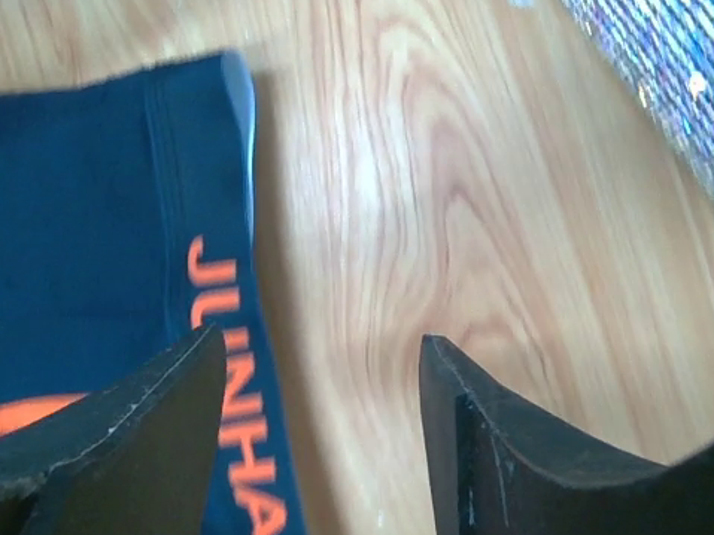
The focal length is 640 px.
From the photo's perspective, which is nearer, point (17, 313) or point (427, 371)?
point (427, 371)

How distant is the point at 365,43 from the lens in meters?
0.20

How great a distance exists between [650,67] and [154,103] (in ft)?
0.46

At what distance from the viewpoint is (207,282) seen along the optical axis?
194 mm

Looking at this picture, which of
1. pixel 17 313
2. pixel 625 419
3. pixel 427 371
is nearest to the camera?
pixel 427 371

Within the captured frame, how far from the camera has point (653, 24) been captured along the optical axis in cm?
14.1

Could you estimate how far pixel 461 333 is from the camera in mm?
190

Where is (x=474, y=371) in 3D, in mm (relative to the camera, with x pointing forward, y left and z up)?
(114, -21, -19)

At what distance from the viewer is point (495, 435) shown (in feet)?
0.27

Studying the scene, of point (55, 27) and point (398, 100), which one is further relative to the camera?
point (55, 27)

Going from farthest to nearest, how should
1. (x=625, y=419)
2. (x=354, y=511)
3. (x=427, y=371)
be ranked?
(x=354, y=511)
(x=625, y=419)
(x=427, y=371)

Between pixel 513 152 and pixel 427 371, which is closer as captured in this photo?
pixel 427 371

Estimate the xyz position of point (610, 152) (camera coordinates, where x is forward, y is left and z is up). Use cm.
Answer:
(17.6, -7.0, 3.2)

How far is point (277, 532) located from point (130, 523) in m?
0.12

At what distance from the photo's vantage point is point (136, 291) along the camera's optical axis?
8.12 inches

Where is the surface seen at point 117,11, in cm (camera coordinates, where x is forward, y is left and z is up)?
(22.2, 8.4, 9.0)

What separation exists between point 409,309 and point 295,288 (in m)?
0.04

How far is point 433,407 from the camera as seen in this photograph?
12.2cm

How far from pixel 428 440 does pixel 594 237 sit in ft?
0.27

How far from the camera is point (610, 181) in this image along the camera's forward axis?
0.580ft

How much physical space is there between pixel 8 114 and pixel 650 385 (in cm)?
23.1

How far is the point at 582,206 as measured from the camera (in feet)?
0.59

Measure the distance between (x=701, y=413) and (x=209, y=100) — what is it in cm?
16.5
